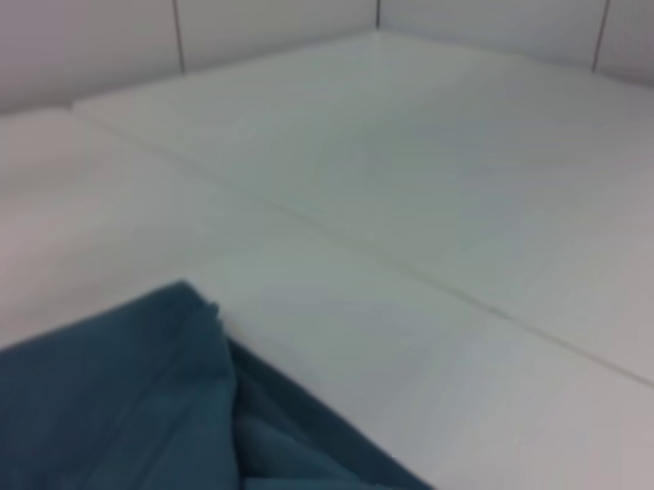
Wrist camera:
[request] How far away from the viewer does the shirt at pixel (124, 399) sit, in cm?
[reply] 30.1 cm
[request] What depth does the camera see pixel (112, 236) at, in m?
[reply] 0.487 m
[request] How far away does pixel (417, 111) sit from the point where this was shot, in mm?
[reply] 772 mm
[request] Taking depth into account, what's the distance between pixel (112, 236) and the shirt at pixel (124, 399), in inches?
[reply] 8.5 in
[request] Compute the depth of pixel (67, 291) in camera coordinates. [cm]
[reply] 42.0 cm
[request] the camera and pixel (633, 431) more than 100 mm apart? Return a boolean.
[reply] true
